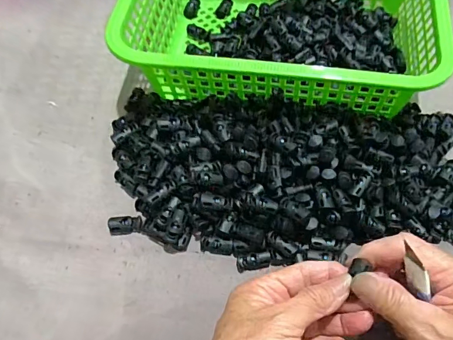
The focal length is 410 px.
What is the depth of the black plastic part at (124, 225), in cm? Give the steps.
Edge pixels: (107, 227), (142, 223)
Real size ≈ 3.0 cm
Size in the image = √((142 − 107)² + (227 − 223)²) = 35 px
Depth = focal length × real size ÷ size in the image = 410 × 3.0 ÷ 35 = 35.1 cm
